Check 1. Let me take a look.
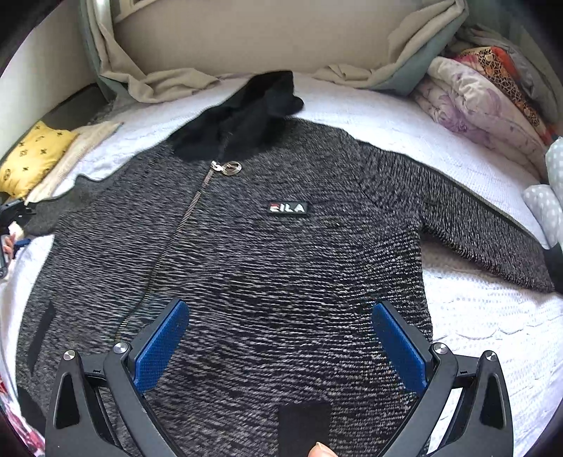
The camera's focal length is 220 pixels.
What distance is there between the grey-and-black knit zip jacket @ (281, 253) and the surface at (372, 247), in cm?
8.3 cm

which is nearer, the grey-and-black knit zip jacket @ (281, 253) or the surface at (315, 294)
the surface at (315, 294)

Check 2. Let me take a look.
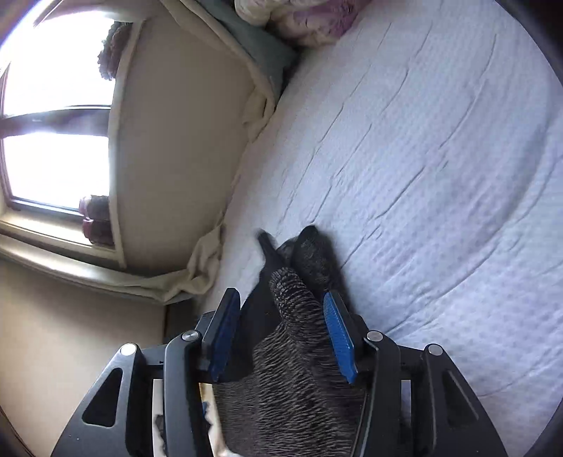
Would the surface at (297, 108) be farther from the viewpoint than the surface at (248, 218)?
no

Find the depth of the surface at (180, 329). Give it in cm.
117.4 cm

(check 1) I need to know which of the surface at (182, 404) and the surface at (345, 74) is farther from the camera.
the surface at (345, 74)

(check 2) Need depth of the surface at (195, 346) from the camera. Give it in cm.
6.8 cm

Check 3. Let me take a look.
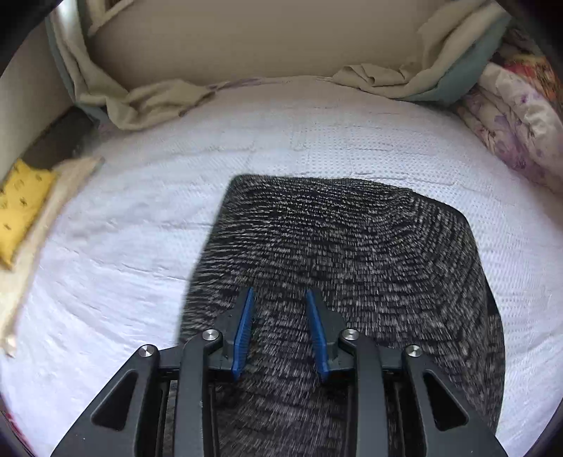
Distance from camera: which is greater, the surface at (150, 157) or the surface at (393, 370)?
the surface at (150, 157)

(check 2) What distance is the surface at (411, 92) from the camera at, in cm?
12.3 cm

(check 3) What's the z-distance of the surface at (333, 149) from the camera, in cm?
28.6 cm

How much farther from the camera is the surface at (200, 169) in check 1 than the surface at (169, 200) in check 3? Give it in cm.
4.8 cm

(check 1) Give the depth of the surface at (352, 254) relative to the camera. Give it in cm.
18.3 cm

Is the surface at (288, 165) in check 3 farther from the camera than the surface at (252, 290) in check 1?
yes

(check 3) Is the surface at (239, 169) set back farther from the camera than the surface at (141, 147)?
no

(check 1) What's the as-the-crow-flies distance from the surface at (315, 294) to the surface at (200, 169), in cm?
26.9 cm

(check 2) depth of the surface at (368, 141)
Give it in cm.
17.5 cm

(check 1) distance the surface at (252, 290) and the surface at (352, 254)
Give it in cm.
9.2 cm

